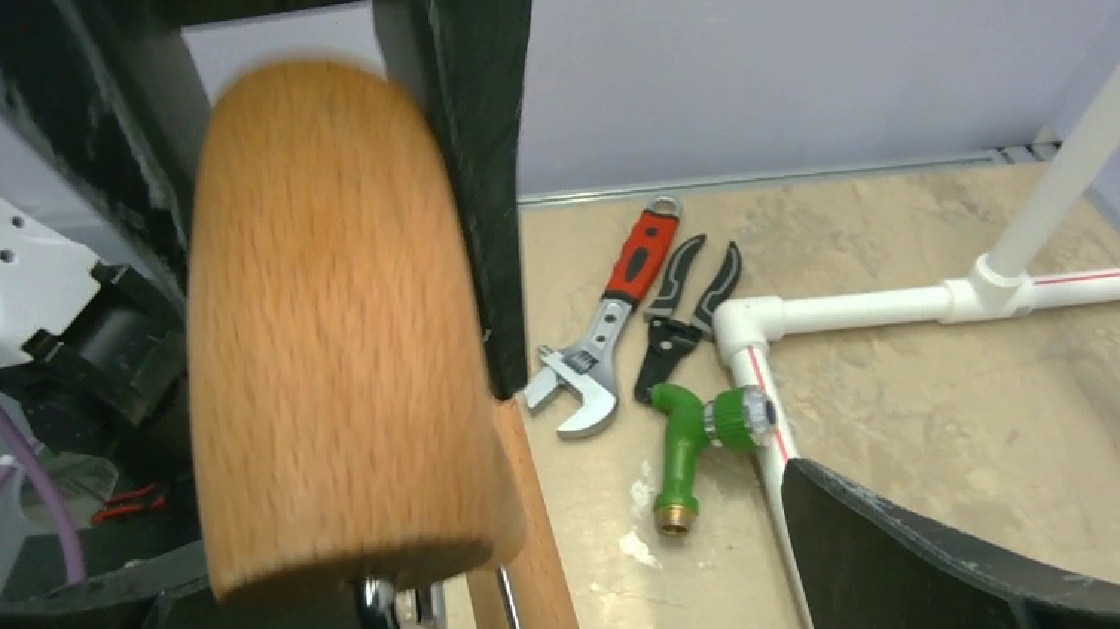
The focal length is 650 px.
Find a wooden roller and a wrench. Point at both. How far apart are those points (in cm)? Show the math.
Wooden roller: pixel (353, 464), depth ≈ 5.6 cm
Wrench: pixel (576, 368), depth ≈ 46.1 cm
Gap in the image plane ≈ 0.9 cm
Depth gap = 46.1 - 5.6 = 40.5 cm
Distance = √(gap in the image plane² + depth gap²) = √(0.9² + 40.5²) = 40.5 cm
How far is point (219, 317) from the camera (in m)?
0.06
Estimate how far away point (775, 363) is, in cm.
47.4
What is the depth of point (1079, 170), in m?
0.38
